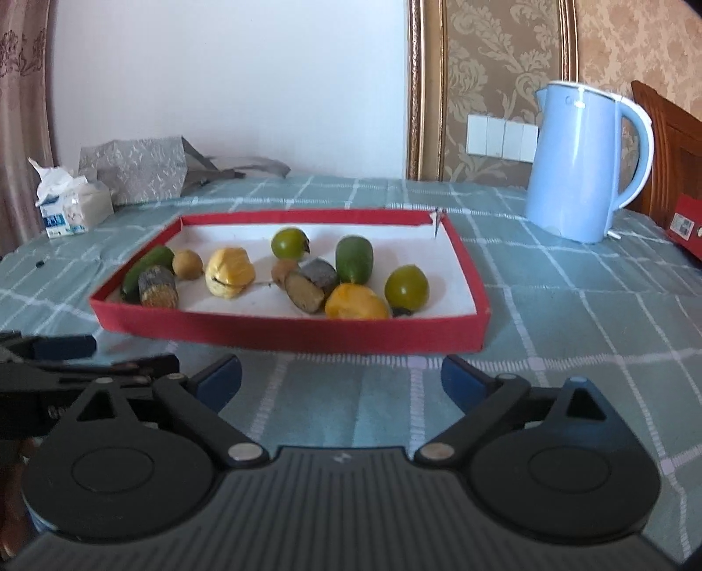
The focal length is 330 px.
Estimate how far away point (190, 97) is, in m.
0.74
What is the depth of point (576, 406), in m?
0.07
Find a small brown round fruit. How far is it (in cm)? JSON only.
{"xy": [186, 262], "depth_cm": 29.0}
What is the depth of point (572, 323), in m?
0.24
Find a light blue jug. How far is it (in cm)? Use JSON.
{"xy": [574, 197], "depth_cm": 37.7}
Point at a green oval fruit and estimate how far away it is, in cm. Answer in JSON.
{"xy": [354, 251], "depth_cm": 27.4}
